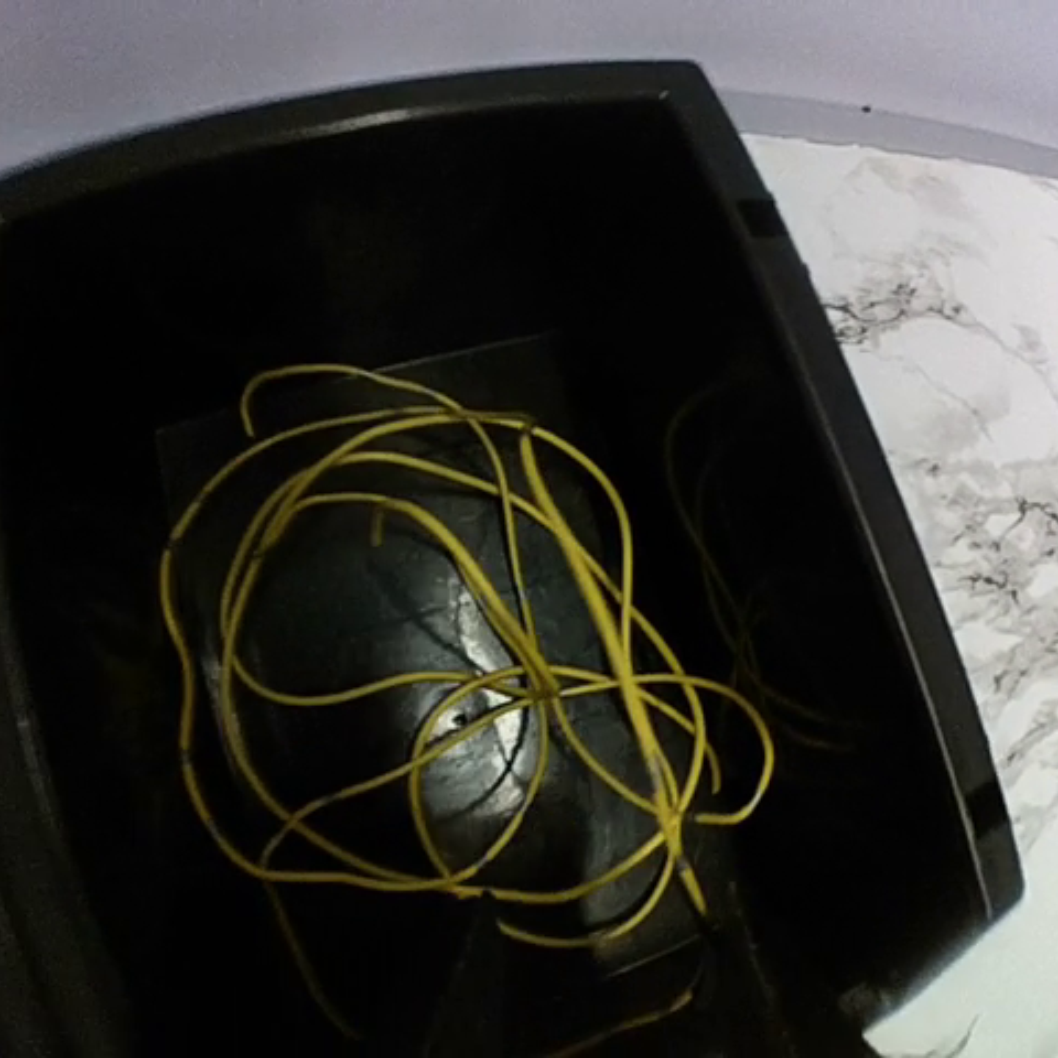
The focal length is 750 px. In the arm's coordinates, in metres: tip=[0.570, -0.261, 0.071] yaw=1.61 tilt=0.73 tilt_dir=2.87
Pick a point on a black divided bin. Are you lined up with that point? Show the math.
Black divided bin: pixel (71, 364)
Where the gripper would land, going straight down: (542, 867)
Offset right in the image ≈ -0.083 m
Offset up in the image ≈ 0.078 m
Image right, in the arm's axes = (cos(yaw), sin(yaw)) = (cos(1.61), sin(1.61)) = (-0.039, 0.999)
Image up, in the arm's axes = (-sin(yaw), cos(yaw)) = (-0.999, -0.039)
Move = offset right × image right + offset up × image up = -0.083 × (-0.039, 0.999) + 0.078 × (-0.999, -0.039) = (-0.075, -0.086) m
New position = tip + move = (0.570, -0.261) + (-0.075, -0.086) = (0.495, -0.347) m
Length of the move = √((-0.075)² + (-0.086)²) = 0.114 m
Lined up (within 0.02 m)? 0.114 ≥ 0.02, so no
